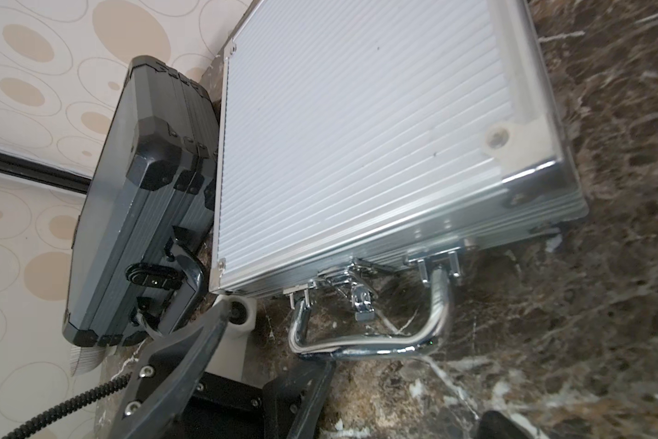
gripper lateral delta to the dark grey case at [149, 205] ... Left: 0.187 metres
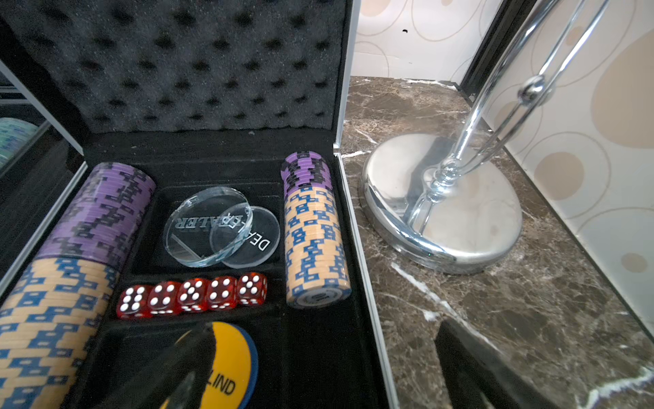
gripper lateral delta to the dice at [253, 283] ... Left: 0.047 metres
